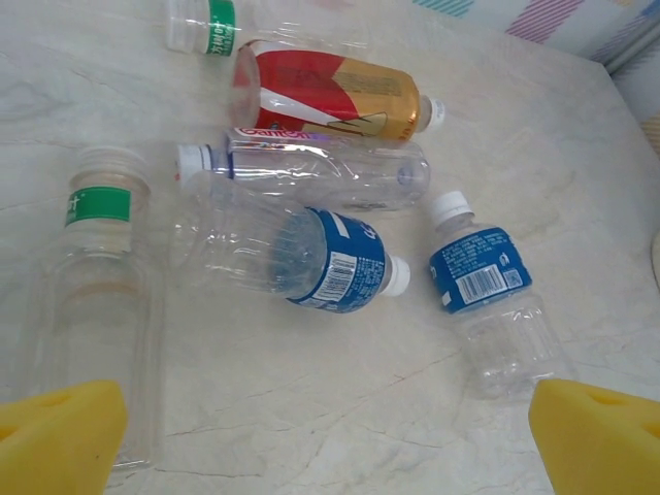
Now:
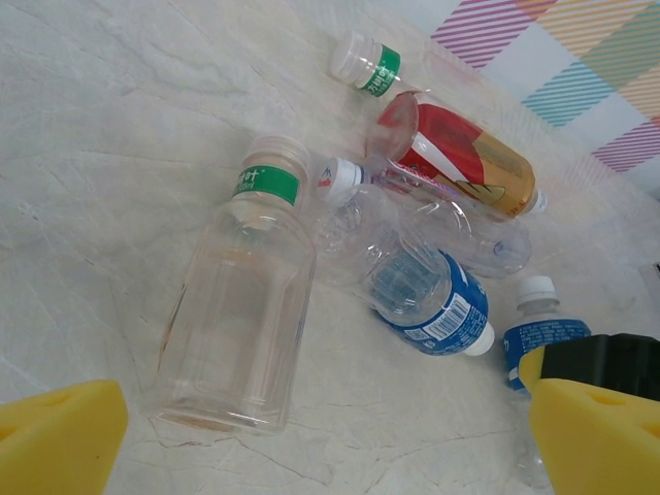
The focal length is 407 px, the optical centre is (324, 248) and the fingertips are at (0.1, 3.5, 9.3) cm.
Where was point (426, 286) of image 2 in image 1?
[294, 256]
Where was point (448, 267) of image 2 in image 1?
[321, 227]
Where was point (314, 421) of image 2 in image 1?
[233, 419]
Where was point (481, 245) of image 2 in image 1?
[380, 180]
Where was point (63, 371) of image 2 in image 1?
out of view
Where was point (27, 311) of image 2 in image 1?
out of view
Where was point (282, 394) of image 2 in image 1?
[146, 431]
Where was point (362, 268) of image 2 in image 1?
[219, 263]
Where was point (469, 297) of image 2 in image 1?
[353, 249]
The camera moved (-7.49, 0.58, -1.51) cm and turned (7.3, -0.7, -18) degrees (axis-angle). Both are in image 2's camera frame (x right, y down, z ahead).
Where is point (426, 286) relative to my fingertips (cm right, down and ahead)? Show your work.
Same point in image 1: (294, 256)
Lens distortion: small
Without the rotation = (294, 256) rotated by (-7.3, 0.7, 18) degrees = (290, 298)
Disparity in x = 290 - 426 = -136 px
Pixels from centre = 290 - 324 = -34 px
Depth = (focal length * move right - pixels from centre * move ahead) / disparity = (407 * (-7.49) - (-34) * (-1.51)) / (-136) = (-3048.43 - 51.34) / (-136) = -3099.77 / (-136) = 22.8 cm
Right of the camera = (x - centre x) * depth / focal length = (426 - 324) * 22.8 / 407 = 5.7 cm
Down from the camera = (y - centre y) * depth / focal length = (286 - 248) * 22.8 / 407 = 2.1 cm
Offset = (right, down, depth) - fingertips = (5.7, 2.1, 22.8) - (0.1, 3.5, 9.3) = (5.6, -1.4, 13.5) cm
Is that point where the fingertips would close? no
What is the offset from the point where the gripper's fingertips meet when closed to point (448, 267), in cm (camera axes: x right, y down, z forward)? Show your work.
Same point in image 1: (321, 227)
Lens distortion: small
Without the rotation = (321, 227) rotated by (-7.3, 0.7, 18) degrees = (324, 279)
Disparity in x = 324 - 448 = -124 px
Pixels from centre = 324 - 324 = 0 px
Depth = (focal length * move right - pixels from centre * move ahead) / disparity = (407 * (-7.49) - 0 * (-1.51)) / (-124) = (-3048.43 - 0) / (-124) = -3048.43 / (-124) = 24.6 cm
Right of the camera = (x - centre x) * depth / focal length = (448 - 324) * 24.6 / 407 = 7.5 cm
Down from the camera = (y - centre y) * depth / focal length = (267 - 248) * 24.6 / 407 = 1.1 cm
Offset = (right, down, depth) - fingertips = (7.5, 1.1, 24.6) - (0.1, 3.5, 9.3) = (7.4, -2.4, 15.3) cm
Is that point where the fingertips would close? no
